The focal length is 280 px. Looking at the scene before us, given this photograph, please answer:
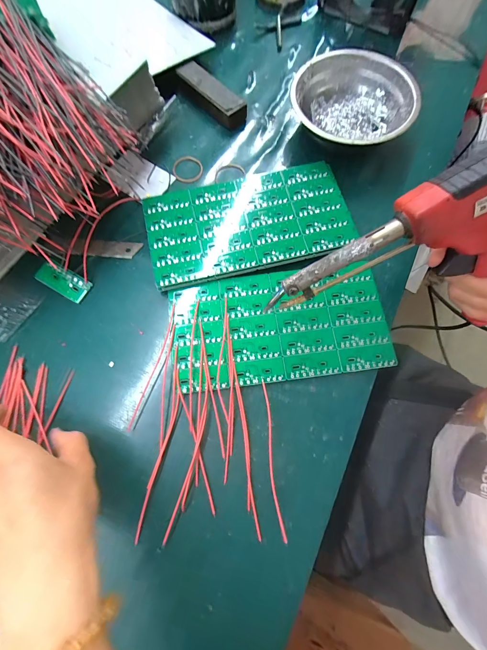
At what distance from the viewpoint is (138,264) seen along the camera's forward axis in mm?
277

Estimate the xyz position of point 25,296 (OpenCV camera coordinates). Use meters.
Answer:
(-0.210, -0.027, 0.268)

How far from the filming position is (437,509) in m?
0.256

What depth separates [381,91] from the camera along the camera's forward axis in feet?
1.004

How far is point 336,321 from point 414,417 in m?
0.188

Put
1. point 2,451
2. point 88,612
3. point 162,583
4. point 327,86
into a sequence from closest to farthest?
1. point 88,612
2. point 2,451
3. point 162,583
4. point 327,86

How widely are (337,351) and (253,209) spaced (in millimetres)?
159

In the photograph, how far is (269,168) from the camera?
312mm

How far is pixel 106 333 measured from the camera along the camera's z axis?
25.6cm

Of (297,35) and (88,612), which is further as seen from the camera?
(297,35)

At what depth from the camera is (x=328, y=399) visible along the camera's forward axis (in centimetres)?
23.7

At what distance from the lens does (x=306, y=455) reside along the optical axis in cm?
22.5

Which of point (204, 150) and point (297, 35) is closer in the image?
point (204, 150)

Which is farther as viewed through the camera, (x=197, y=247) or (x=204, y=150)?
(x=204, y=150)

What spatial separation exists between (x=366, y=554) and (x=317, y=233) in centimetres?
37.1

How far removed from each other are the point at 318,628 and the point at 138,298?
723 mm

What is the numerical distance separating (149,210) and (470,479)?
1.194ft

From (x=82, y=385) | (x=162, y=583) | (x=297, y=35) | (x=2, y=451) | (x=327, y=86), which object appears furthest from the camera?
(x=297, y=35)

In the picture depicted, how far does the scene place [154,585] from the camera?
20.2 centimetres

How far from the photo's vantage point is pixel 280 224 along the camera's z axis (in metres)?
0.270

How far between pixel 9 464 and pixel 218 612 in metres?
0.174

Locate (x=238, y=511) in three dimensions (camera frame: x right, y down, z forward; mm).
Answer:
(-4, 145, 216)

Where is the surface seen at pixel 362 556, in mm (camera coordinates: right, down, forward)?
(141, 274, 329)
